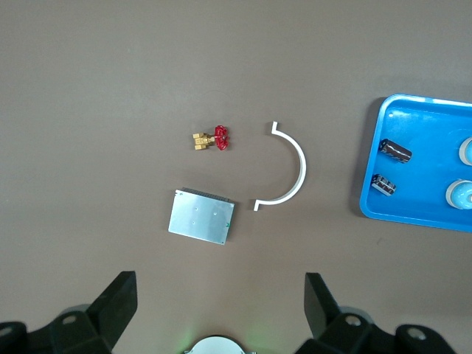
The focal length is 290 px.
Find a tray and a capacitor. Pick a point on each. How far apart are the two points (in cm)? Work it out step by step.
Tray: pixel (420, 190), depth ≈ 63.1 cm
Capacitor: pixel (395, 149), depth ≈ 59.0 cm
Gap across the image ≈ 11.8 cm
Depth gap = 63.1 - 59.0 = 4.1 cm
Straight-line distance = √(gap across the image² + depth gap²) = √(11.8² + 4.1²) = 12.5 cm
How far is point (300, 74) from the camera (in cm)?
59.8
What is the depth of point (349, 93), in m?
0.601
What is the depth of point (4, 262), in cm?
70.4
